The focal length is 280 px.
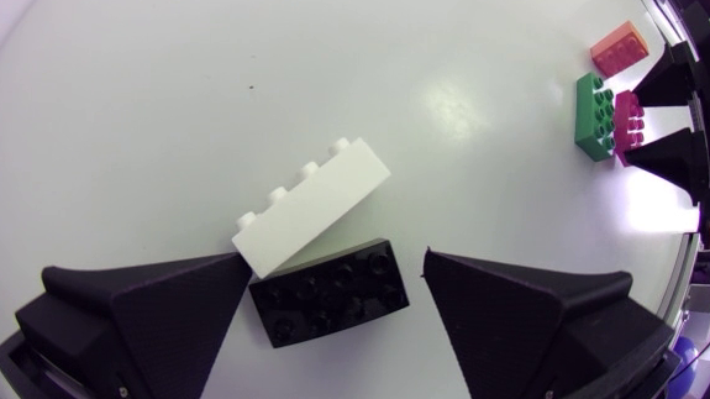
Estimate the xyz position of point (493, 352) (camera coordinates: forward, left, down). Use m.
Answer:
(0.064, -0.040, 0.043)

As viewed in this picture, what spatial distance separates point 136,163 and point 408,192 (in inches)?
6.03

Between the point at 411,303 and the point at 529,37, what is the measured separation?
20.9 cm

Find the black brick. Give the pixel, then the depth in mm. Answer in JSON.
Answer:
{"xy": [329, 290], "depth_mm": 113}

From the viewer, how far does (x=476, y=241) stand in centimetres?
14.2

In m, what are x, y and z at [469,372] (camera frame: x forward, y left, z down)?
(0.074, -0.038, 0.057)

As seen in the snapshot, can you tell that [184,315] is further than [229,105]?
No

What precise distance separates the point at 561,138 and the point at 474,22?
0.101 m

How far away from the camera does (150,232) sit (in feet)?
0.403

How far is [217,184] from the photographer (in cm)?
13.0

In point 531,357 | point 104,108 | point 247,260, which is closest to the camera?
point 531,357

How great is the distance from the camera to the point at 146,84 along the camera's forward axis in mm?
128

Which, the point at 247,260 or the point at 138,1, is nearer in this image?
the point at 247,260

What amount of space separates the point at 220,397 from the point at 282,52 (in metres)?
0.203

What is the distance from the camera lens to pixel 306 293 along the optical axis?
112 millimetres

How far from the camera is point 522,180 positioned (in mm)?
148

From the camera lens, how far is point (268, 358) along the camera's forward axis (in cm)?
12.5

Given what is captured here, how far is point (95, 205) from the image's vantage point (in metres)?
0.119
